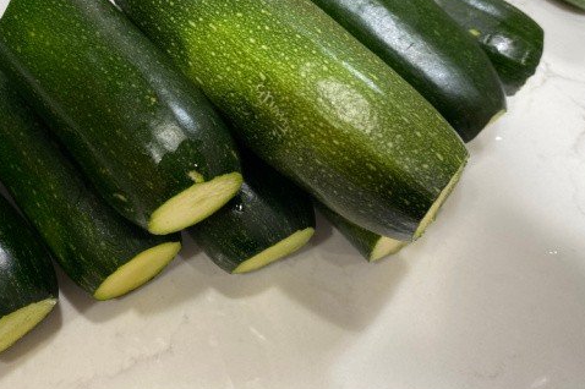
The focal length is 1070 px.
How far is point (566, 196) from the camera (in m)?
0.639
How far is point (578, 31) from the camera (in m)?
0.730
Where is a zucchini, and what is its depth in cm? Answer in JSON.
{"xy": [288, 75], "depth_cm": 54.1}
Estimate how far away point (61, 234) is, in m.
0.557
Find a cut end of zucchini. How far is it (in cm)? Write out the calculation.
Location: (193, 203)
Edges: (148, 229), (241, 177)
Size in pixels = √((241 - 148)² + (229 - 177)²) = 107 px
Physical size ≈ 5.3 cm
Depth = focal length × physical size / size in pixels = 1070 × 5.3 / 107 = 53.0 cm
